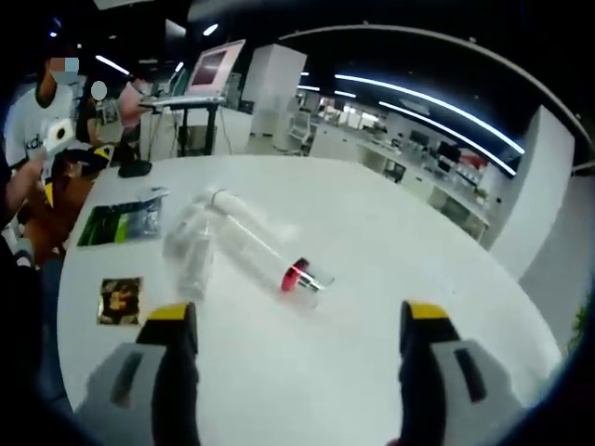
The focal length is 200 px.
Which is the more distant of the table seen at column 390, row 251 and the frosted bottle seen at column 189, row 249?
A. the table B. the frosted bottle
A
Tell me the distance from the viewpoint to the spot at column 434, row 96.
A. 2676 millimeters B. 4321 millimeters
A
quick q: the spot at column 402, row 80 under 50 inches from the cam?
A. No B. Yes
A
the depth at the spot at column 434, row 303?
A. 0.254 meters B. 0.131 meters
A
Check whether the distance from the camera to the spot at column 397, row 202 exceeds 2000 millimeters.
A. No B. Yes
A
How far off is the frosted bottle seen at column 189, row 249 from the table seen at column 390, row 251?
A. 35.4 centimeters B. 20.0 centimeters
A
